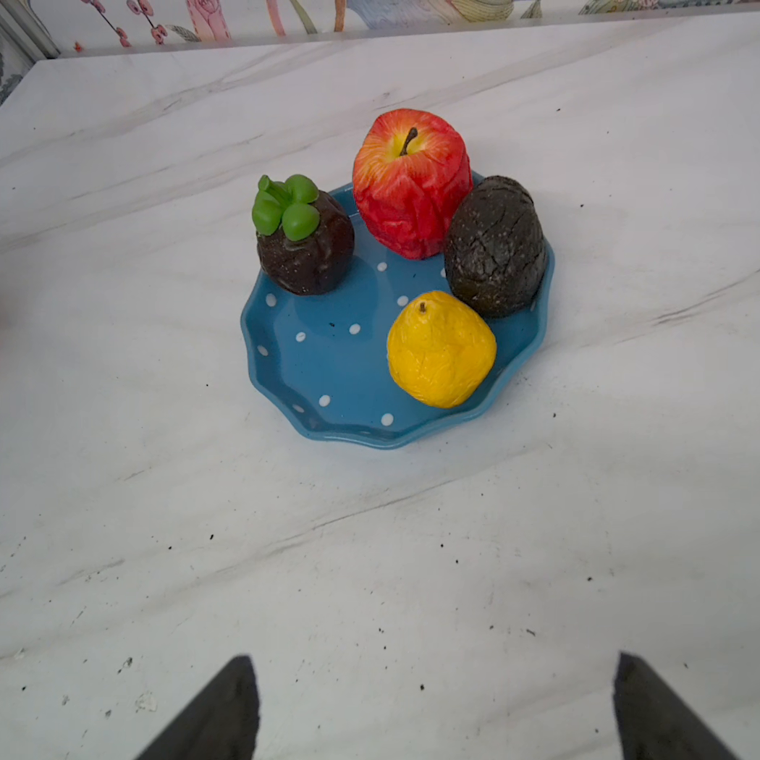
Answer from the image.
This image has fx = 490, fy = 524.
Operator: Would you say the green-topped dark fruit at (303,239) or the yellow lemon is closer to the gripper's fingertips?
Robot: the yellow lemon
Operator: Select the object closer to the gripper's fingertips: the red apple or the dark avocado.
Robot: the dark avocado
Operator: Relative to the gripper, is the fruit bowl at (357,436) on the right? (Y/N)
Robot: N
Operator: The green-topped dark fruit at (303,239) won't move. To reach it, does the fruit bowl at (357,436) go up or down in the image?
Robot: up
